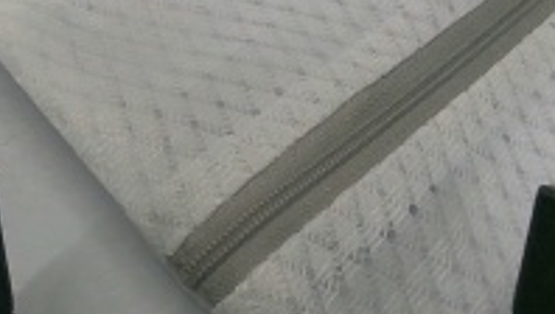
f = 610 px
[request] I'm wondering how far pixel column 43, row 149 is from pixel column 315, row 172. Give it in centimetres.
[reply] roughly 5.6 cm
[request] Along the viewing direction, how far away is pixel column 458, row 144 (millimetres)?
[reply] roughly 136 mm
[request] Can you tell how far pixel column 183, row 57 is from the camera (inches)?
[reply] roughly 5.3 in
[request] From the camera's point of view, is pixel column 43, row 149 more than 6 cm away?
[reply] yes
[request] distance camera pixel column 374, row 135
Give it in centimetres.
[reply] roughly 13.2 cm
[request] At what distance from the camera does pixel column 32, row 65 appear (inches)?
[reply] roughly 5.1 in
